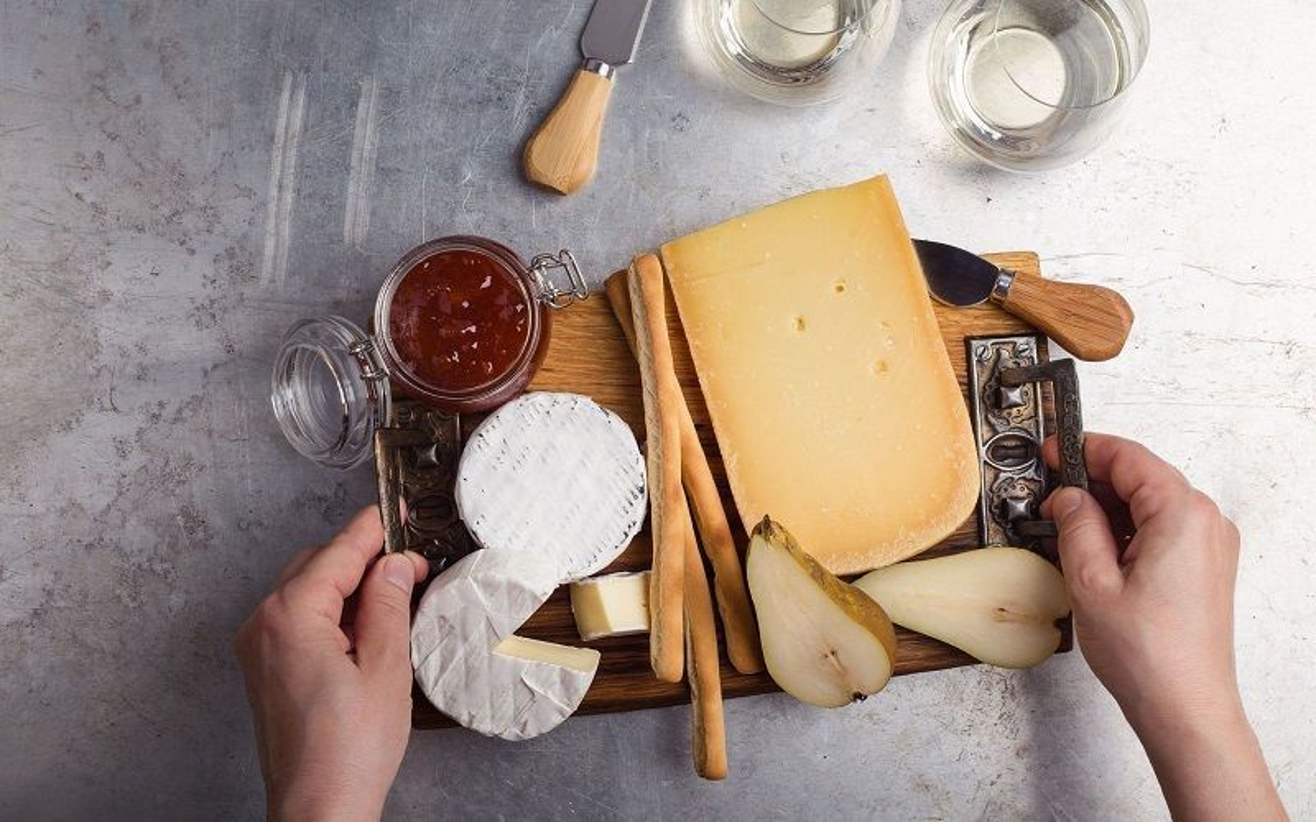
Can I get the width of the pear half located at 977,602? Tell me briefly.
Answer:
About 2.1 inches across.
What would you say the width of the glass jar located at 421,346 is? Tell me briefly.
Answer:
Just about 2.8 inches.
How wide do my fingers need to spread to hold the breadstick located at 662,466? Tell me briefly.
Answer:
The breadstick located at 662,466: about 0.6 inches.
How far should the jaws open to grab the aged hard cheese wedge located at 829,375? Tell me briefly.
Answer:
Around 4.7 inches across.
